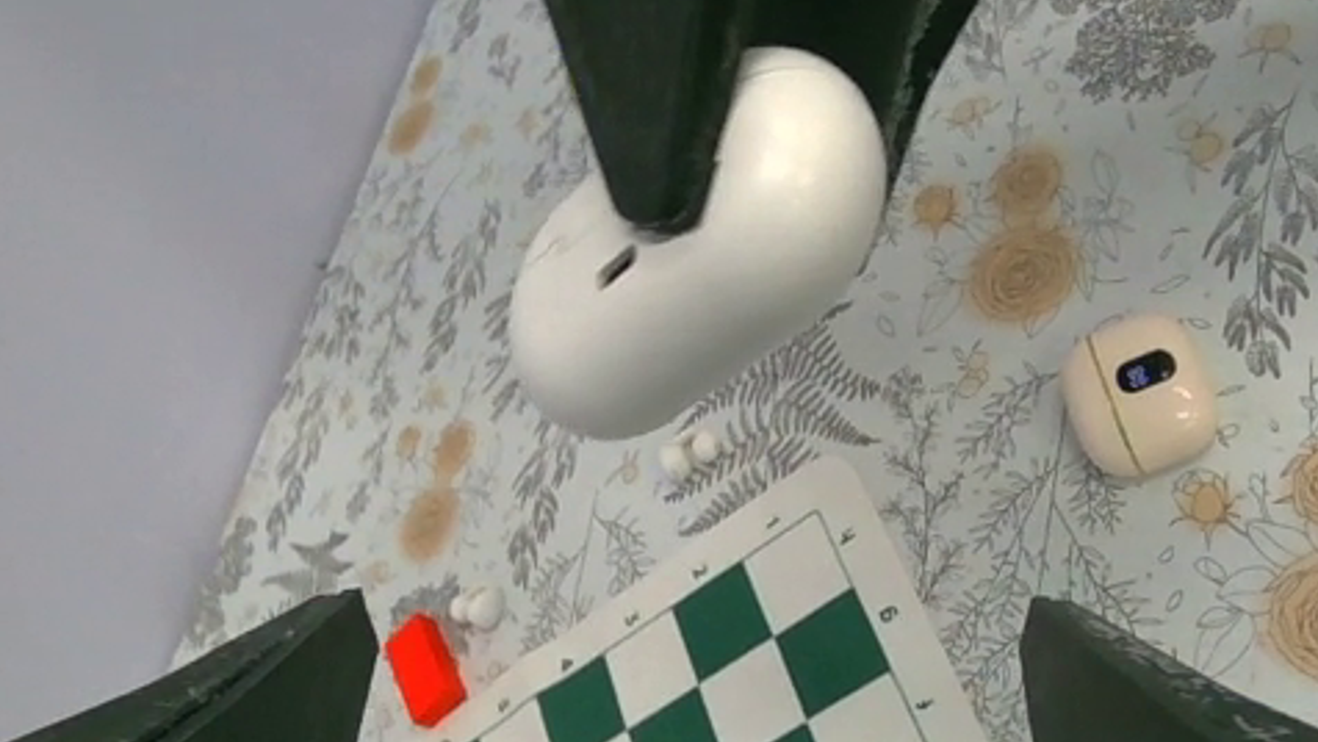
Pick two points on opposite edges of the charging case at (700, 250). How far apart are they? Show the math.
Physical size ≈ 6.0 cm
Endpoints: (523, 387), (874, 116)
Apparent size = √((874 − 523)² + (387 − 116)²) = 443 px
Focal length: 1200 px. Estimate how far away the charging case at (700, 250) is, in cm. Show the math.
Distance from the camera = focal length × physical size / apparent size = 1200 × 6.0 / 443 = 16.3 cm
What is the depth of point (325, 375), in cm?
70.6
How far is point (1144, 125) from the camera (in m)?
0.447
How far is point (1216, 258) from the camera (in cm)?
41.1
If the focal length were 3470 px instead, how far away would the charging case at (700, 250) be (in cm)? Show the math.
Distance from the camera = focal length × physical size / apparent size = 3470 × 6.0 / 443 = 47.0 cm
